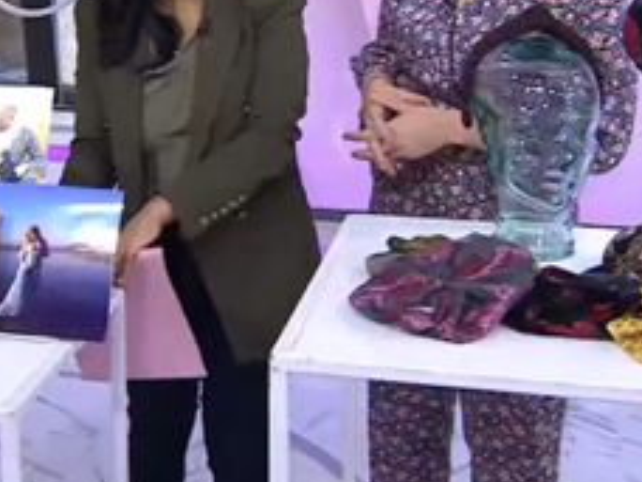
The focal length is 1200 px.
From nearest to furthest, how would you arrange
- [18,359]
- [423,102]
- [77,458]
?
1. [18,359]
2. [423,102]
3. [77,458]

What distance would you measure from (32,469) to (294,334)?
5.37 ft

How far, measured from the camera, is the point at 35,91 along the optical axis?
1.57 meters

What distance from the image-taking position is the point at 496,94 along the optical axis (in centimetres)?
157

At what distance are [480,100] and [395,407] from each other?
1.71 ft

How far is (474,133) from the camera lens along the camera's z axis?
172cm

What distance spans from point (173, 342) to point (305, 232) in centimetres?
28

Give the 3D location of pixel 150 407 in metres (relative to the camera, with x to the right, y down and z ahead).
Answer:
(-0.28, 0.27, 1.96)

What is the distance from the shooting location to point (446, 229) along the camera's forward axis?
5.82 feet

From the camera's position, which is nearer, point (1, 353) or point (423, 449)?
point (1, 353)

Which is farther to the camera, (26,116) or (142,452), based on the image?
(142,452)

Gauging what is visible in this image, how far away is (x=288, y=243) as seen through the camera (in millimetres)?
1841

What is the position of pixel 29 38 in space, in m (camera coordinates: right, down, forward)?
(-0.91, -0.64, 3.69)

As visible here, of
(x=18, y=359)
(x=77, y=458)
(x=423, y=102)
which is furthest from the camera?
(x=77, y=458)

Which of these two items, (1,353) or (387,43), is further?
(387,43)

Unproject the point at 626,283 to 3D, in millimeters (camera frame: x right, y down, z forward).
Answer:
(372, 50, 1507)

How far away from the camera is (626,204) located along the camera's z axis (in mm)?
3235

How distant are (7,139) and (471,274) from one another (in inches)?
24.2

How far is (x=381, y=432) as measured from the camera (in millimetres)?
1879

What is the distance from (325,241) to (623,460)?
1013 mm

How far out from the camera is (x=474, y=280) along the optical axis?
1.49m

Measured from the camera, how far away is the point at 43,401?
10.7 ft

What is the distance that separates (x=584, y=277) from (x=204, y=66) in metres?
0.61
